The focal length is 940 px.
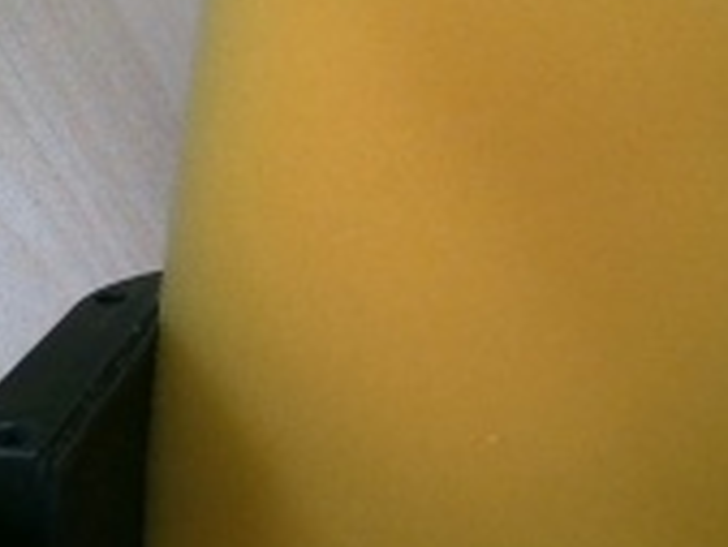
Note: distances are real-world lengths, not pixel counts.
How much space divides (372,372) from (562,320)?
1.7 cm

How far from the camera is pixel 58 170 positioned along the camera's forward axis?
0.153 meters

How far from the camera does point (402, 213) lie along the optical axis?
8.2 centimetres

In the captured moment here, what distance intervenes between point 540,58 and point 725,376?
32 millimetres

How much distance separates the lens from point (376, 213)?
82 millimetres

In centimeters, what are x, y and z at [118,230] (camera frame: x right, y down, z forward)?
(-3.9, -0.7, 15.1)

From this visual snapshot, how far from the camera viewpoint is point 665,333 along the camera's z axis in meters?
0.080

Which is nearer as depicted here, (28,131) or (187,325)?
(187,325)

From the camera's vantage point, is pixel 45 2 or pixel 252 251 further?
pixel 45 2

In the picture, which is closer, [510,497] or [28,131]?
[510,497]

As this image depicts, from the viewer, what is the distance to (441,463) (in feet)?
0.267

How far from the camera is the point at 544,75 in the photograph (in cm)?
8.2

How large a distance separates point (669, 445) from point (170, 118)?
10.1cm

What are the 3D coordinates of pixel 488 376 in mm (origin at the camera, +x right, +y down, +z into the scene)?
(11, 9, 81)

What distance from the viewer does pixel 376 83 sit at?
3.26 inches

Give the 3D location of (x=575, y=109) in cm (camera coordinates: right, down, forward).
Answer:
(1.9, -1.4, 8.1)

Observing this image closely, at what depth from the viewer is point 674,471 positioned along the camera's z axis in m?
0.080

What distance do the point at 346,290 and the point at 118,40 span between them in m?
0.092

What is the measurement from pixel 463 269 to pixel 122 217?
8.4 centimetres

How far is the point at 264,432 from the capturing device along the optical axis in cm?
8.3
